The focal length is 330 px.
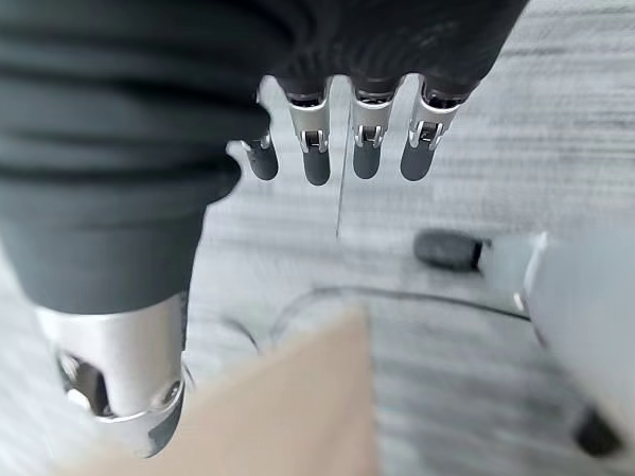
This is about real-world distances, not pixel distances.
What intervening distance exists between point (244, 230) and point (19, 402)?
1.02 metres

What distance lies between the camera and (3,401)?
1.05m

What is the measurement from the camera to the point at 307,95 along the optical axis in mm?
124

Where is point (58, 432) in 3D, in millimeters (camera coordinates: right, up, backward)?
(-788, -591, -952)

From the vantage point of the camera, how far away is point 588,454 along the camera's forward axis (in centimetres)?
53.2

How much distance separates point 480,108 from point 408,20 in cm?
64.0

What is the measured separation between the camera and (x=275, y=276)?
729 mm

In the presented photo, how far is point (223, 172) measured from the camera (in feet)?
0.23

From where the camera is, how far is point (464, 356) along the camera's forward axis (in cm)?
59.9

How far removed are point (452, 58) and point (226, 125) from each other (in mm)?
56

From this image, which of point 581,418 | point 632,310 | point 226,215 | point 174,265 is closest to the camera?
point 174,265

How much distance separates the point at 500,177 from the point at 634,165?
185 millimetres

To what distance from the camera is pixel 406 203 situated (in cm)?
64.8

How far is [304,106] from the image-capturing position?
5.43 inches

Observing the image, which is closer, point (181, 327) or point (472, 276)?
point (181, 327)

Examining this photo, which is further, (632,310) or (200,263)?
(200,263)

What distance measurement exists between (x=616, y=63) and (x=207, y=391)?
2.448 ft

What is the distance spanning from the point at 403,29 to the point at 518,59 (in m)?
0.68

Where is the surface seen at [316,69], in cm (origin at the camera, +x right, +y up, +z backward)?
(0.0, 3.9, -8.0)

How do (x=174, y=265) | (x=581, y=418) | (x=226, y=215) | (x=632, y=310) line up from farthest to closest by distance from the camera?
(x=226, y=215), (x=581, y=418), (x=632, y=310), (x=174, y=265)

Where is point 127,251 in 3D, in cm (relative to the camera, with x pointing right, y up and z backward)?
(-3.5, -0.3, -6.1)

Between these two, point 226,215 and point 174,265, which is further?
point 226,215

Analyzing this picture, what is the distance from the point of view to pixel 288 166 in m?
0.73
